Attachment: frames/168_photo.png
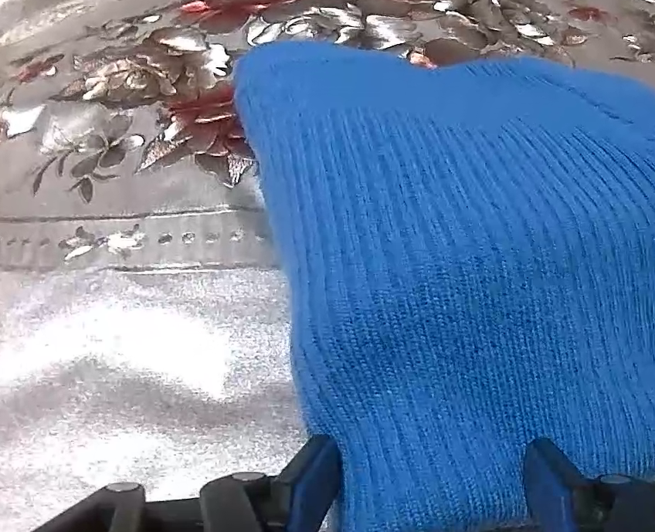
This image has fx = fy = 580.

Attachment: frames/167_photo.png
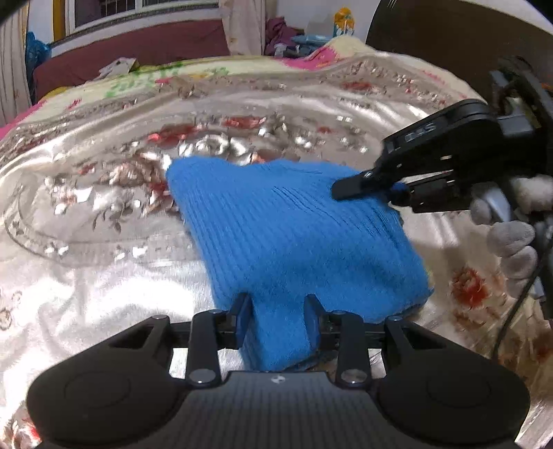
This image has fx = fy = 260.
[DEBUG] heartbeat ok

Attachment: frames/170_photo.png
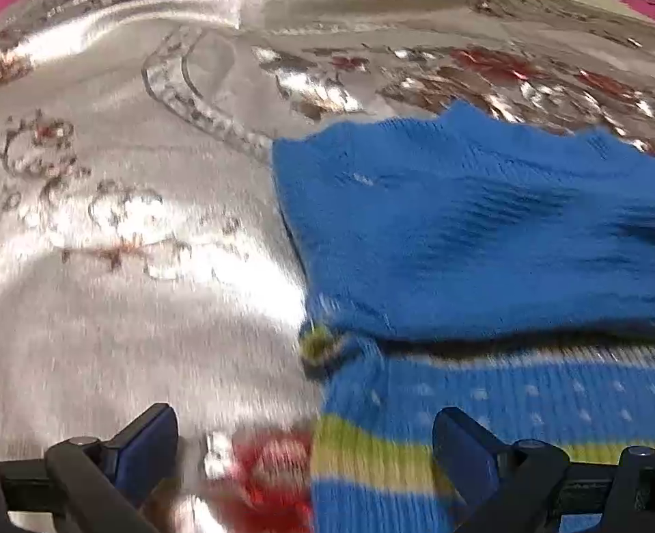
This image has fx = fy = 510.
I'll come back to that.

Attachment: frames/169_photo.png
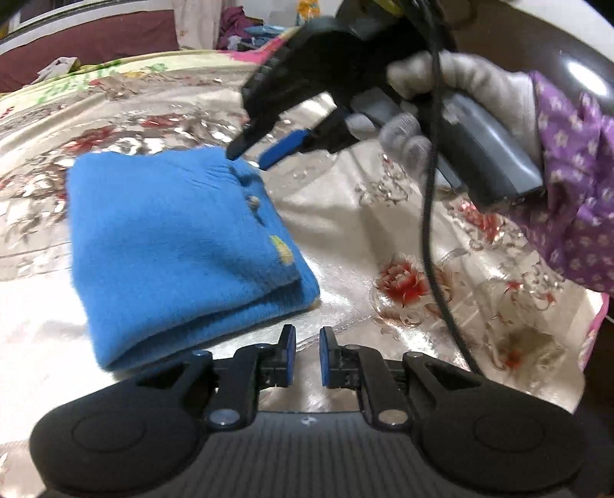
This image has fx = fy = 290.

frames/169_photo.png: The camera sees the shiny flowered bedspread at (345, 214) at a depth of 12.1 in.
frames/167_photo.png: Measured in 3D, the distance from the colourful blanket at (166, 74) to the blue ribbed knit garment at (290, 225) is 39.4 in.
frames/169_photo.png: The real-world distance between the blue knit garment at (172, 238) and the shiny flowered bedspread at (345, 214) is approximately 7.5 in.
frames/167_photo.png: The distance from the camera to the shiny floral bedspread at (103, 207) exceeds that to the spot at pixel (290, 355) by 4.2 in.
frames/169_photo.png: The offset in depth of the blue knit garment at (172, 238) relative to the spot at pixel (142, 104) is -10.4 in.
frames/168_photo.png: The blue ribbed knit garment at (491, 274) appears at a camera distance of 6.2 in.
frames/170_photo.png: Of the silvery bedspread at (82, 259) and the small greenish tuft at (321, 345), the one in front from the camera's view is the small greenish tuft.
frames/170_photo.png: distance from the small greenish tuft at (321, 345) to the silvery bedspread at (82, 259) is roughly 4.7 in
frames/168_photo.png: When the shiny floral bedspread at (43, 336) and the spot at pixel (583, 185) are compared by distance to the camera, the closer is the spot at pixel (583, 185).
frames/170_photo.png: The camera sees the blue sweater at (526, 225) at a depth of 9.2 in.
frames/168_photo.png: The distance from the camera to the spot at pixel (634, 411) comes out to 5.6 in.
